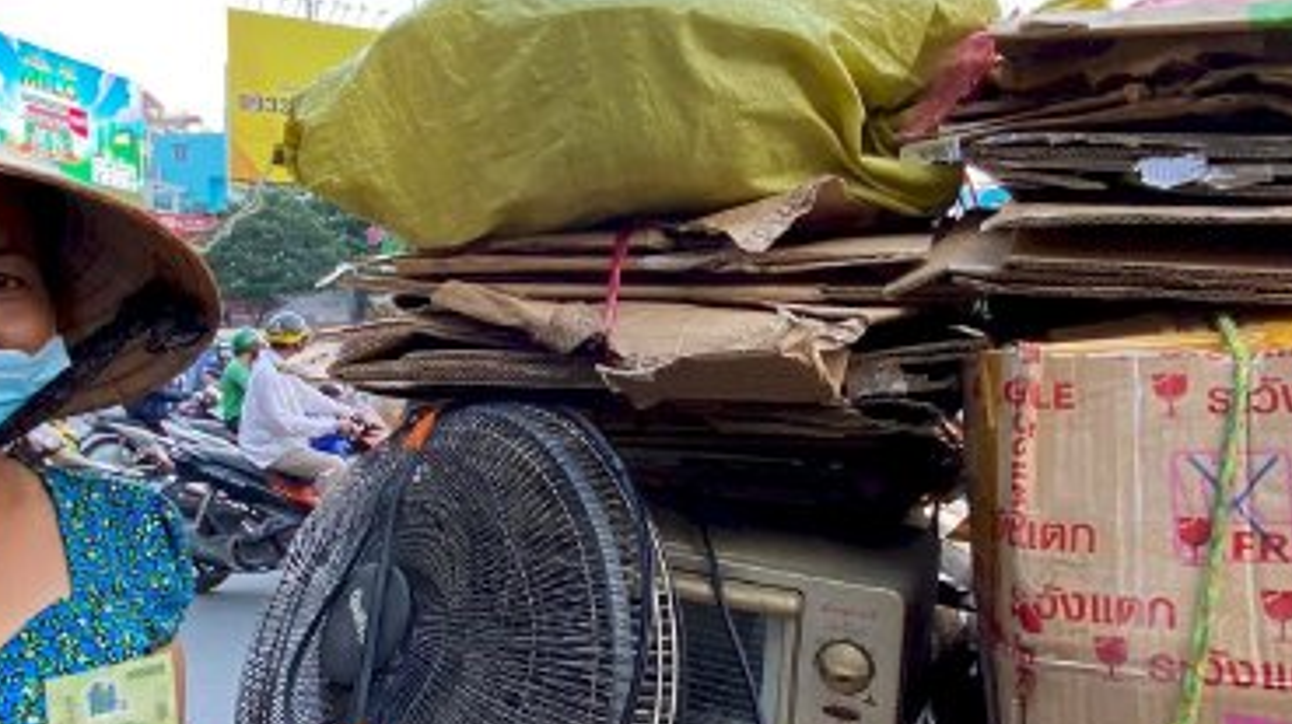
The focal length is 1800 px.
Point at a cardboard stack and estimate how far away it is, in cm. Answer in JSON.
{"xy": [684, 320], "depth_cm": 145.1}
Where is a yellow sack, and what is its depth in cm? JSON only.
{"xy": [646, 82], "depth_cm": 146.9}
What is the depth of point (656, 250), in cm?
155.2
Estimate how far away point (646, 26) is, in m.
1.459
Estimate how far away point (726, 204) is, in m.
1.534
